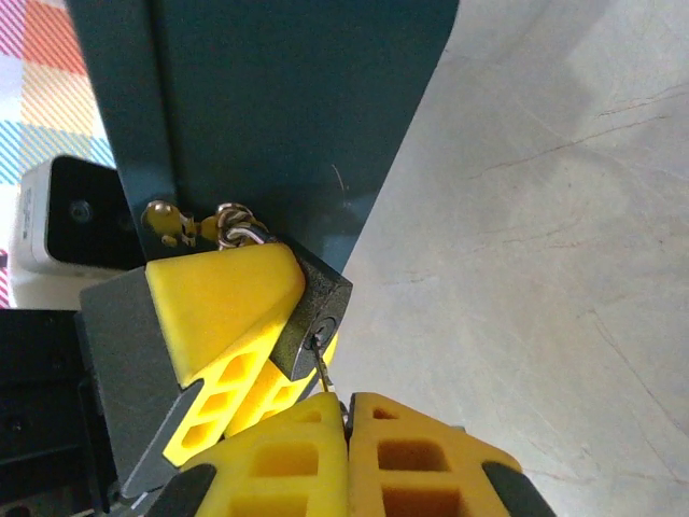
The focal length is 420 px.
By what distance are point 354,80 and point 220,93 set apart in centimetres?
2.9

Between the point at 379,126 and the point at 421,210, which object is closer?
the point at 379,126

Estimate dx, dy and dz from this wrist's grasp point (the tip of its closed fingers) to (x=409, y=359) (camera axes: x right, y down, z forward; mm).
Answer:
(33, 14, 118)

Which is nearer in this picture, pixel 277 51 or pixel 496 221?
pixel 277 51

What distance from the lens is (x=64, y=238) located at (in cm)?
15.0

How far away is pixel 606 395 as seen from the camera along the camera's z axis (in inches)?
5.52

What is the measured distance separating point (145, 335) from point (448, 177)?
146 millimetres

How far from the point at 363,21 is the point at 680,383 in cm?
13.5

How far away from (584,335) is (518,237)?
4.3 cm

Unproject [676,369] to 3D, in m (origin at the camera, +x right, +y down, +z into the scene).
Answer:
(0.101, 0.033, 0.126)

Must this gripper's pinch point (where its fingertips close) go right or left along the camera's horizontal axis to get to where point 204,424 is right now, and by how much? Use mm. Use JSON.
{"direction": "left", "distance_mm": 39}

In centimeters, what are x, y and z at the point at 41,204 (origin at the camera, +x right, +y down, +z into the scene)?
(-10.6, -2.0, 14.9)

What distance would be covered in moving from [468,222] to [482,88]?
5.8 centimetres

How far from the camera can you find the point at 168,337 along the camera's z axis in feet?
0.33

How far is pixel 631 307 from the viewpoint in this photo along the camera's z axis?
0.14 metres

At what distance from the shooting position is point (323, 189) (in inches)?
4.85

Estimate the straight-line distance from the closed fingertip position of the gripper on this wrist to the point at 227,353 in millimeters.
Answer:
32

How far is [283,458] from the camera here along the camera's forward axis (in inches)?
2.87

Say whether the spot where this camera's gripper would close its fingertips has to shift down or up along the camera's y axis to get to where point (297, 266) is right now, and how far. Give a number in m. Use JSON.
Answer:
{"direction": "up", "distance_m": 0.033}

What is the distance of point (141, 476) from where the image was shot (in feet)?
0.35

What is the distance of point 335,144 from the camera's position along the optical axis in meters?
0.11

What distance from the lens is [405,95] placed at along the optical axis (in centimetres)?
9.8

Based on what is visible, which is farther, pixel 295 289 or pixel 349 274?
pixel 349 274

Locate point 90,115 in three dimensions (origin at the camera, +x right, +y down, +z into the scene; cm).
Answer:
(-37.5, -21.7, 63.2)

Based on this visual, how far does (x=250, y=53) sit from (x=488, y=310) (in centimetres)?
13.8

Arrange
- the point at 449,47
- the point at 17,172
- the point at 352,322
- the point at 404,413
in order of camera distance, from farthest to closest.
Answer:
the point at 17,172 → the point at 352,322 → the point at 449,47 → the point at 404,413

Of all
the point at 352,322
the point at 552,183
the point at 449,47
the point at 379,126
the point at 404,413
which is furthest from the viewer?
the point at 352,322
